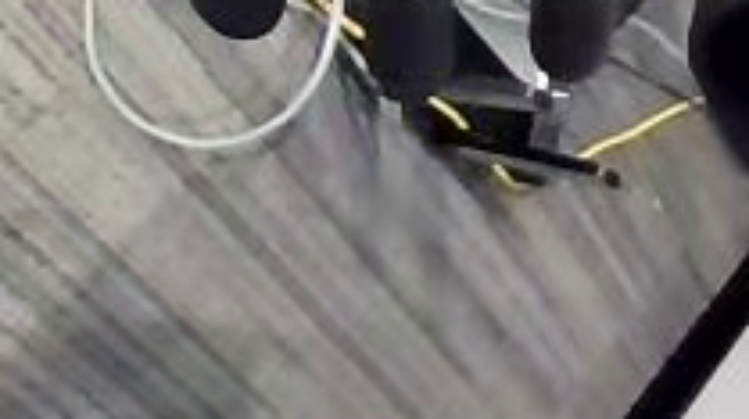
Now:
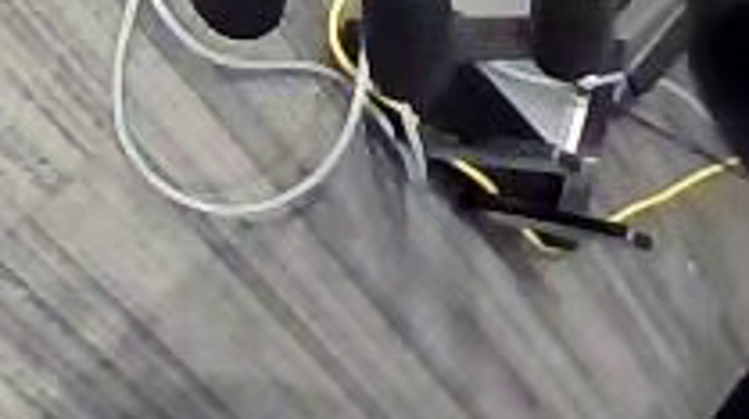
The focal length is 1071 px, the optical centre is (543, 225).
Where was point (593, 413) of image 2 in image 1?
[559, 345]
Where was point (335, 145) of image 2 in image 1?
[308, 79]
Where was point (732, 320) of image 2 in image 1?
[695, 255]
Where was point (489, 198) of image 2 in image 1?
[460, 134]
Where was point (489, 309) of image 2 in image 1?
[458, 243]
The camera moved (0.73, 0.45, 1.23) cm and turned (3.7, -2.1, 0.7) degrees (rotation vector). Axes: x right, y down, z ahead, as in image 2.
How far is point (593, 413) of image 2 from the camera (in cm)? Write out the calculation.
In image 1: (559, 345)
Lens distortion: small
Without the rotation = (559, 345) rotated by (-3.7, 2.1, -0.7) degrees = (601, 415)
Disparity in x = 601 - 593 = 8 px, too small to triangulate
Estimated depth: about 87.1 cm
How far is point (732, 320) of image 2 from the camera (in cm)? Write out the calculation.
In image 1: (695, 255)
Lens distortion: small
Without the rotation = (695, 255) rotated by (-3.7, 2.1, -0.7) degrees = (737, 323)
Disparity in x = 737 - 732 = 5 px, too small to triangulate
Estimated depth: about 96.7 cm
